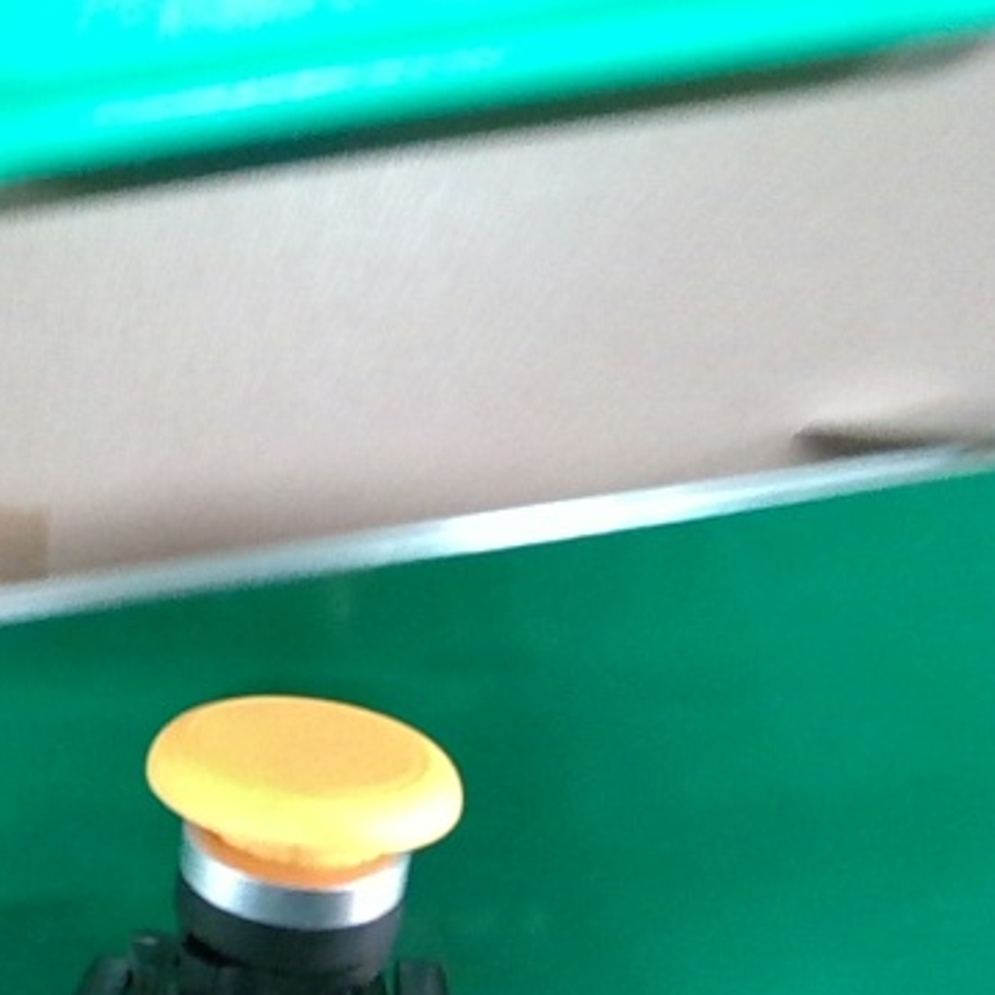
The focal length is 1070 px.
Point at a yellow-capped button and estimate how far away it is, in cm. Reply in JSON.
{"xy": [310, 784], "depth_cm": 13.4}
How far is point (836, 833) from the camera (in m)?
0.187
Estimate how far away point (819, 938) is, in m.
0.191
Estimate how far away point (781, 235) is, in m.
0.229
